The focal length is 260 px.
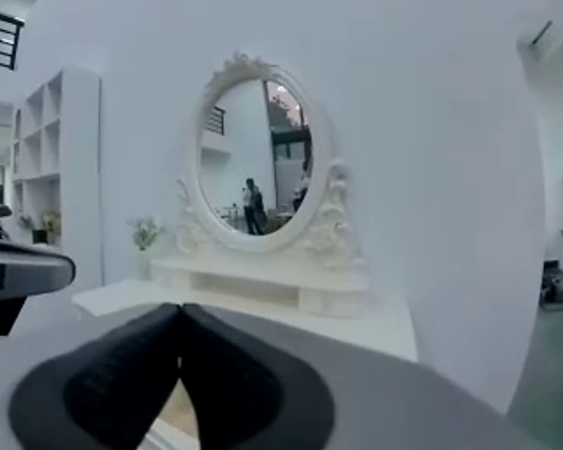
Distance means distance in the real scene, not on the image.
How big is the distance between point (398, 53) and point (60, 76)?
5.574 ft

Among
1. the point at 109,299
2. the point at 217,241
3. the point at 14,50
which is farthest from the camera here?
the point at 14,50

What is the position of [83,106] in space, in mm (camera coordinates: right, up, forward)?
(-1118, 680, 1144)

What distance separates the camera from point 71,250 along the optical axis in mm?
1174

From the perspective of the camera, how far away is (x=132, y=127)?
3.817 feet

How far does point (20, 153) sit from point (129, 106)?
1.10 metres

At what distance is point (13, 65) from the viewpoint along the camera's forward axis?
1.81 m

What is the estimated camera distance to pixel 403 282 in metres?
0.86

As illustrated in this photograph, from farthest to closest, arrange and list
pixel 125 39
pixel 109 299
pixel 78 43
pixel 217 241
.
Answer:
1. pixel 78 43
2. pixel 125 39
3. pixel 217 241
4. pixel 109 299

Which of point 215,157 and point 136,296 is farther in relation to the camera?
point 215,157

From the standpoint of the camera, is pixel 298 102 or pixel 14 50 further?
pixel 14 50

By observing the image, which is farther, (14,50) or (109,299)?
(14,50)

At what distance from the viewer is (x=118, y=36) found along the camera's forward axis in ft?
3.74

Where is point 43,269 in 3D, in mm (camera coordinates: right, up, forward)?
(-159, -40, 137)

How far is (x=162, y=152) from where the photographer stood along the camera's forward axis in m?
1.11

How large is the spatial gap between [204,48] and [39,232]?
175.0 centimetres

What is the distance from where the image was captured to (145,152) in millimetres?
1149

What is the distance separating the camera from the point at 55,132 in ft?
3.65

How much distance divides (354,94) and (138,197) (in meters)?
1.06

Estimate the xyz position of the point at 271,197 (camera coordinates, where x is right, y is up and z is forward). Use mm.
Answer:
(-32, 96, 967)

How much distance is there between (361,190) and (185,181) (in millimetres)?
655

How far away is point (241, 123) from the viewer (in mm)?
968

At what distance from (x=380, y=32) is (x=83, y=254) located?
1.75 meters
